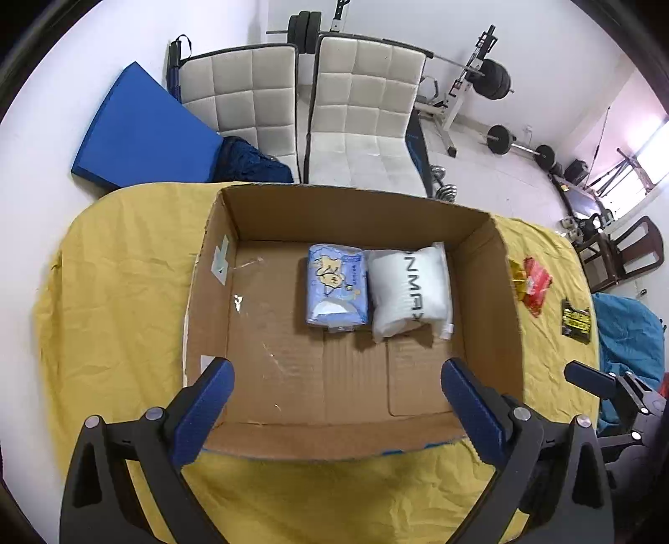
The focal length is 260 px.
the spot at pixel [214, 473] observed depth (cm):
22.1
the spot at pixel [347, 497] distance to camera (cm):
23.7
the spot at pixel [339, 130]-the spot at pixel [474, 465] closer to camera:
spot at pixel [474, 465]
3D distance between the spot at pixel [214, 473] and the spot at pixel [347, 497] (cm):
16.5
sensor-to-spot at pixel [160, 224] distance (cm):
32.5
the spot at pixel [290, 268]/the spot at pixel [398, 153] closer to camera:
spot at pixel [290, 268]
